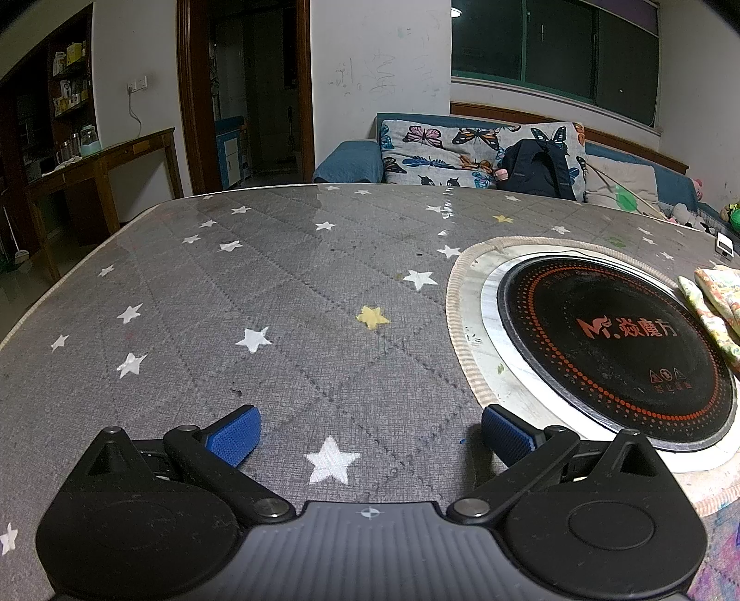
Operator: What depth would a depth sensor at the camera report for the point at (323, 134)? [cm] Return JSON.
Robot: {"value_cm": 165.9}
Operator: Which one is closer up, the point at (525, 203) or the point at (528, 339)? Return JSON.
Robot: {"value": "point at (528, 339)"}
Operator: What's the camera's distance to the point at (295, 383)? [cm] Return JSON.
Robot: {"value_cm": 16.7}
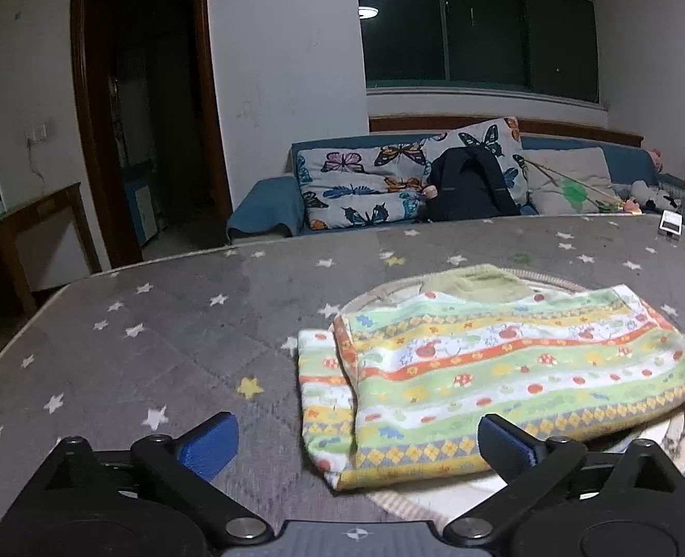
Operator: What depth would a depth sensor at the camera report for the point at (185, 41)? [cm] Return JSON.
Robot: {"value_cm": 296.1}
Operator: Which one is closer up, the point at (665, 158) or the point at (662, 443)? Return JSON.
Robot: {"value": "point at (662, 443)"}
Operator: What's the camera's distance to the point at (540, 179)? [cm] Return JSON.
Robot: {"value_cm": 164.4}
